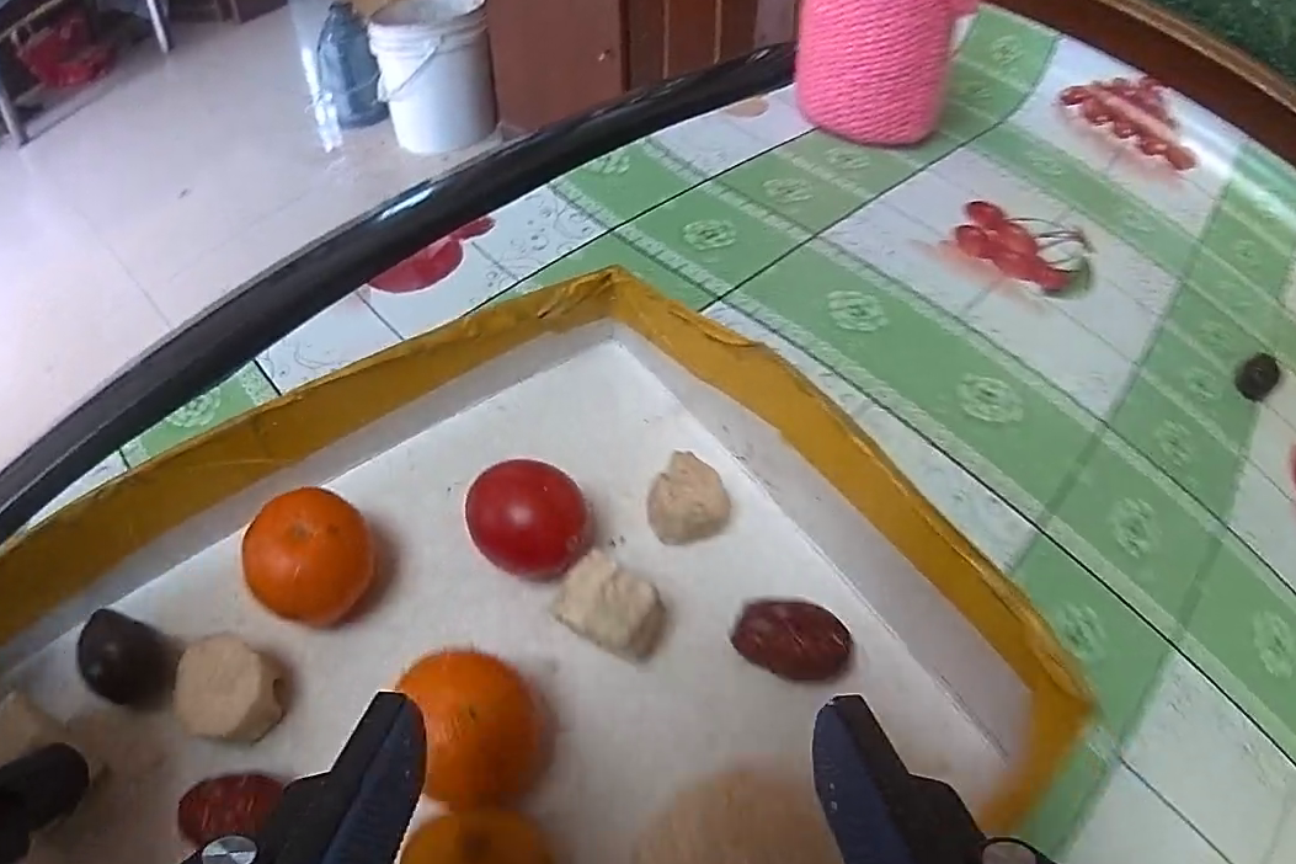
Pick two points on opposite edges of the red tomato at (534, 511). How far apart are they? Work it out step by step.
True size ~ 2.9 cm
Endpoints: (487, 559), (569, 477)
Size in the image = sqrt((569 - 487)**2 + (559 - 477)**2) = 116 px
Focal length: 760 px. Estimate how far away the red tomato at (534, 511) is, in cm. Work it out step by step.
Distance from the camera = focal length * true size / size in the image = 760 * 2.9 / 116 = 19.0 cm
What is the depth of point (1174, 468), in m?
0.22
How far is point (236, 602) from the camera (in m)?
0.20
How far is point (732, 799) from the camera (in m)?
0.14
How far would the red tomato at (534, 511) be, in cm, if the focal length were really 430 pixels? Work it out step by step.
Distance from the camera = focal length * true size / size in the image = 430 * 2.9 / 116 = 10.8 cm
